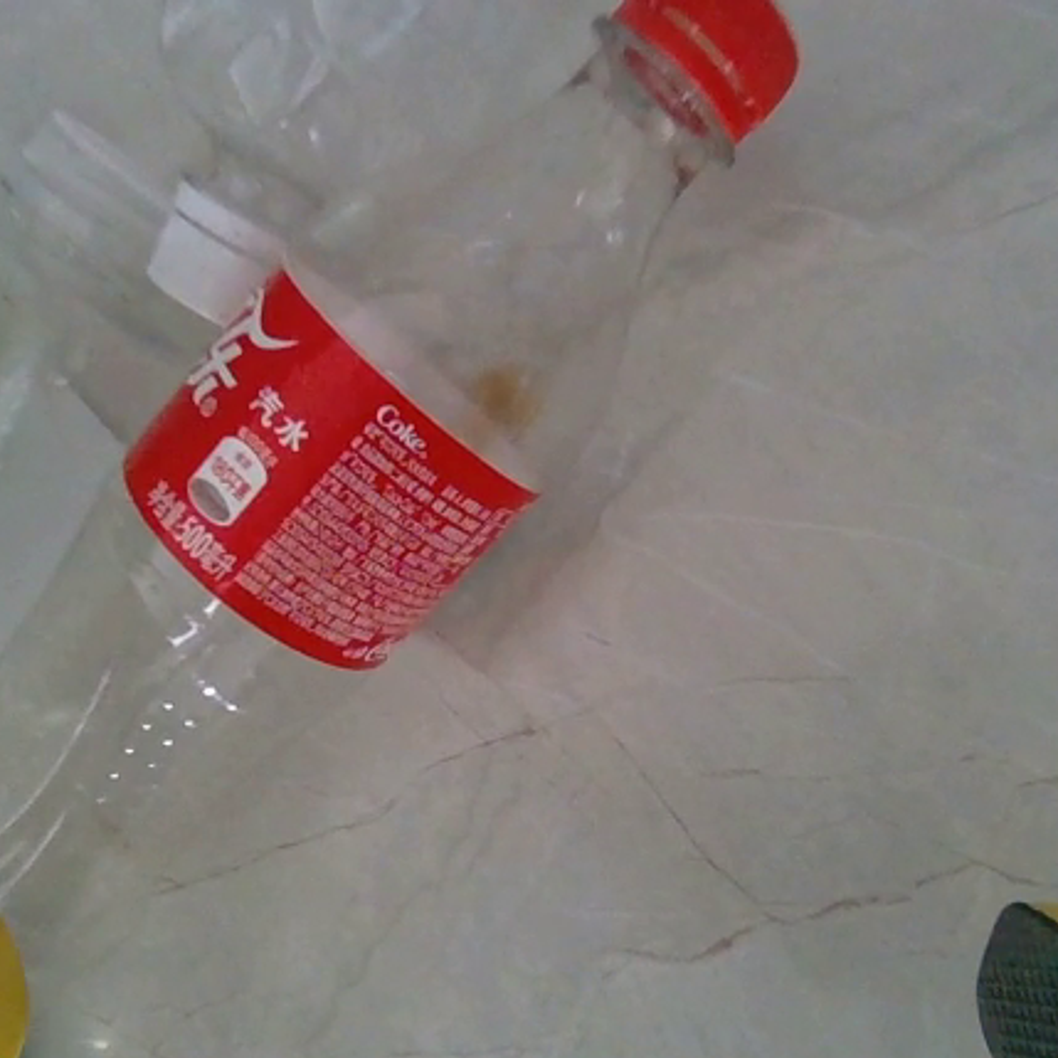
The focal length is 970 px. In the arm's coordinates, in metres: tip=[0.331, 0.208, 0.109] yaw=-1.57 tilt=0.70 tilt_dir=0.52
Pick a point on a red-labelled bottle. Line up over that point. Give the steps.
Red-labelled bottle: at (339, 482)
Spot straight below the gripper: (698, 844)
Gap right in the image ≈ -0.042 m
Gap up in the image ≈ 0.060 m
Image right, in the arm's axes = (cos(yaw), sin(yaw)) = (cos(-1.57), sin(-1.57)) = (0.001, -1.000)
Image up, in the arm's axes = (-sin(yaw), cos(yaw)) = (1.000, 0.001)
Move = gap right · image right + gap up · image up = -0.042 · (0.001, -1.000) + 0.060 · (1.000, 0.001) = (0.060, 0.042) m
Goal = tip + move = (0.331, 0.208) + (0.060, 0.042) = (0.391, 0.250) m
Distance to move = √(0.060² + 0.042²) = 0.073 m
Lined up to begin with (within 0.02 m)? 0.073 ≥ 0.02, so no
